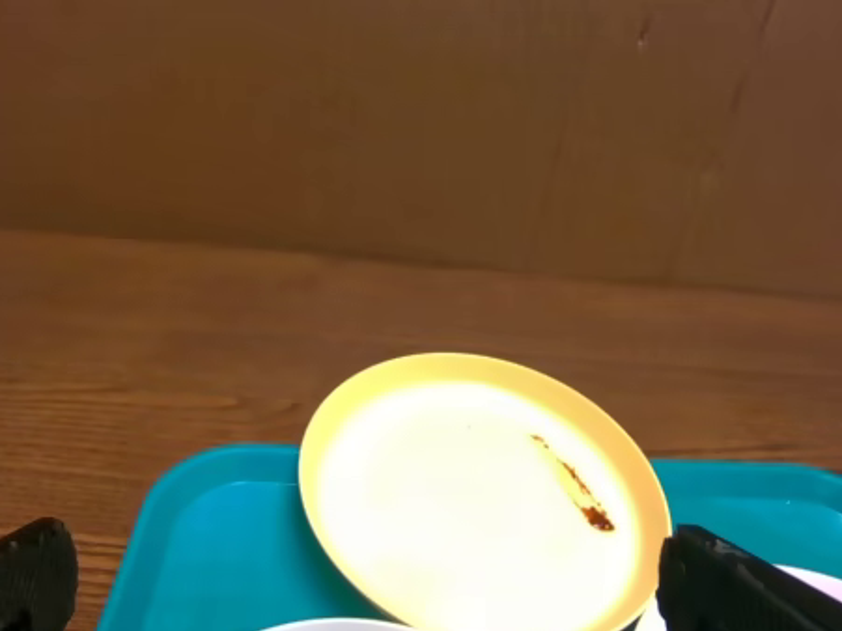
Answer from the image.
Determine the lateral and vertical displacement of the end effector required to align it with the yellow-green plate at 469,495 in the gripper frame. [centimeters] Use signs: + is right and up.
[5, -15]
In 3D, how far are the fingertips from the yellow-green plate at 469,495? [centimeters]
24
